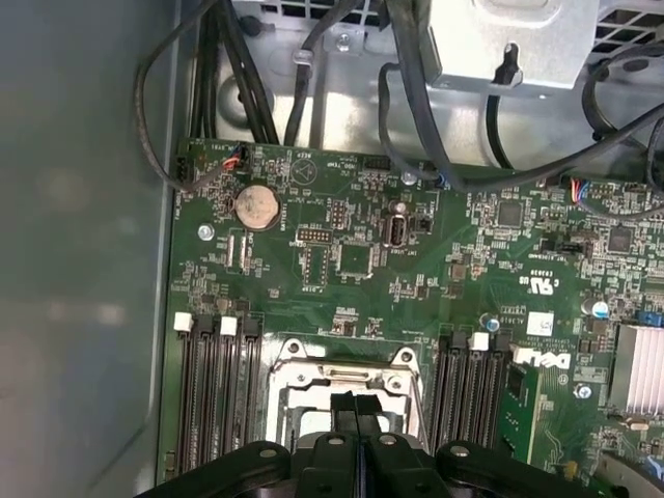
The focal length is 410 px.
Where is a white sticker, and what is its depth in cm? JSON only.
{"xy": [541, 322], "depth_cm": 20.8}
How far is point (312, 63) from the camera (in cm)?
21.0
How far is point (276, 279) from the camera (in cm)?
20.2
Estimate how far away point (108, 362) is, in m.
0.153
